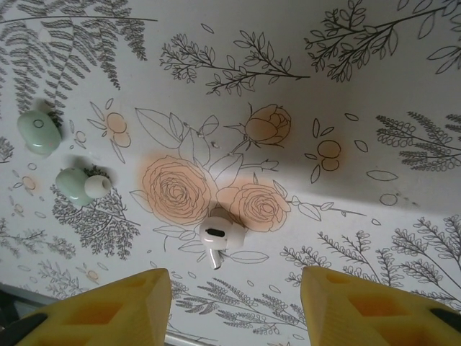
Query: If you stood facing the lens, would the white earbud near (220, 234) be on your right compared to the tiny teal-green earbud near (39, 131)?
Result: No
Query: If the white earbud near (220, 234) got shoved away from the tiny teal-green earbud near (39, 131), would it move to the right from the camera's view?
Result: Yes
